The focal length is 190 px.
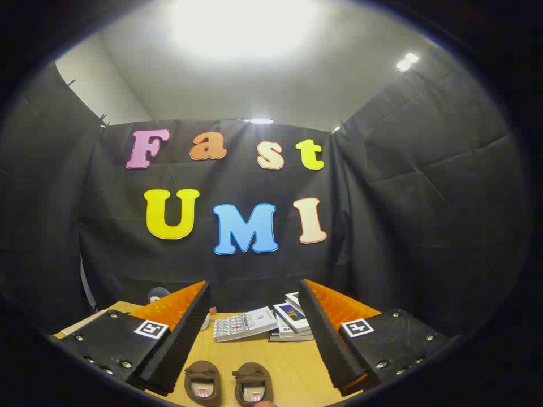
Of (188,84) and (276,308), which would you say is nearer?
(276,308)

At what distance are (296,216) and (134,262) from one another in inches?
40.25

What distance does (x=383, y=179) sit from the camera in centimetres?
85.7

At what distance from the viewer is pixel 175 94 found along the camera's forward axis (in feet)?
6.096

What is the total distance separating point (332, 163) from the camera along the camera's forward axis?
4.136ft

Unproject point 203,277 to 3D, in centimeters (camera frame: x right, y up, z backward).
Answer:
(-36.6, -47.0, -89.7)

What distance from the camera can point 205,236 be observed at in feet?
3.176

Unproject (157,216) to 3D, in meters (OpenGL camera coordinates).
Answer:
(-0.648, -0.082, -0.916)

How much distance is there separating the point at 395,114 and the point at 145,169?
1.528m

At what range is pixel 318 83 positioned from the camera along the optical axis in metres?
1.888

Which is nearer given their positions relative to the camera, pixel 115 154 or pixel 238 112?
pixel 115 154

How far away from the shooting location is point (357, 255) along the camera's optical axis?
96.0 centimetres

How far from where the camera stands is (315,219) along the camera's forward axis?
1.129 meters

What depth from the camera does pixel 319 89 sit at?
199.1 centimetres

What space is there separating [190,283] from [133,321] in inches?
39.27

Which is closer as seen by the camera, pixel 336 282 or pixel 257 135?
pixel 336 282

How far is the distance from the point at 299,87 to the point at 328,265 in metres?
2.376

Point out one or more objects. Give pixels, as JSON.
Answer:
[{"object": "table", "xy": [296, 362]}]
